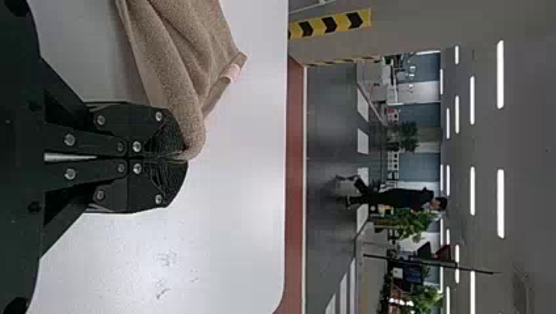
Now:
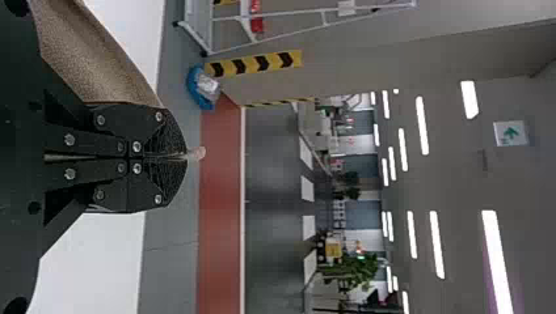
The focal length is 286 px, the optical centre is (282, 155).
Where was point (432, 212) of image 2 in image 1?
[499, 170]
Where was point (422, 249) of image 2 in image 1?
[482, 206]
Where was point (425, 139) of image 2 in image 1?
[501, 90]
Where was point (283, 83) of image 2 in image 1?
[350, 43]
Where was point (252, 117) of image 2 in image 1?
[313, 75]
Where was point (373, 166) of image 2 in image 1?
[434, 116]
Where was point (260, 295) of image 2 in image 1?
[318, 240]
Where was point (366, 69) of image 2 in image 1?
[442, 26]
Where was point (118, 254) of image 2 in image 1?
[275, 241]
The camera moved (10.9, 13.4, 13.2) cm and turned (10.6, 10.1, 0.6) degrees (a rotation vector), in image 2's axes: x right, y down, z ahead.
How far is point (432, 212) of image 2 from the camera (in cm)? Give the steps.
Same point in image 1: (499, 170)
Lens distortion: small
With the camera's turn undone = (499, 170) rotated by (-10.6, -10.1, -0.6) degrees = (433, 218)
Parallax in y = 218 - 212 = 6 px, too small to triangulate
Estimated depth: about 569.7 cm
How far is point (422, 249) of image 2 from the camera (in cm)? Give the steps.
Same point in image 1: (482, 206)
Lens distortion: small
With the camera's turn undone = (482, 206) rotated by (-10.6, -10.1, -0.6) degrees = (423, 253)
Parallax in y = 253 - 249 = 4 px, too small to triangulate
Estimated depth: about 669.7 cm
